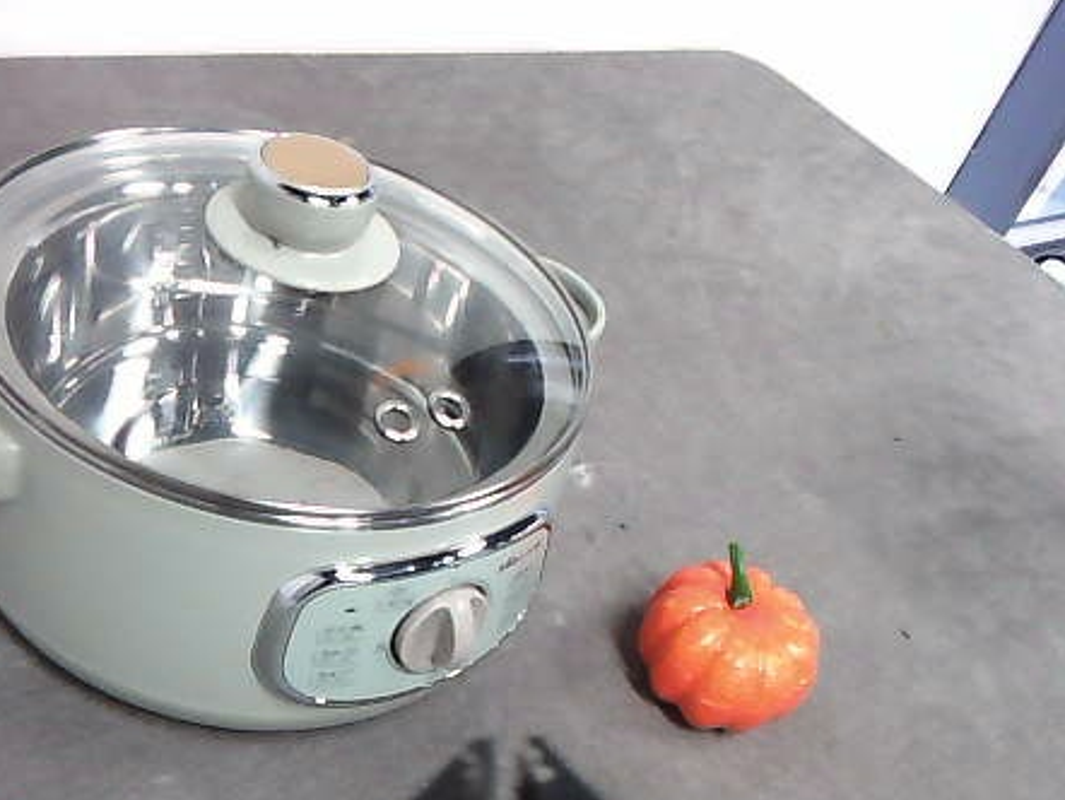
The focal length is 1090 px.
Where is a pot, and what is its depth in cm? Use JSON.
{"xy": [174, 555], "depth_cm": 35.4}
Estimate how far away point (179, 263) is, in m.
0.464
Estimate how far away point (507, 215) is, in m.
0.804
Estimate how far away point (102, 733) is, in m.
0.427
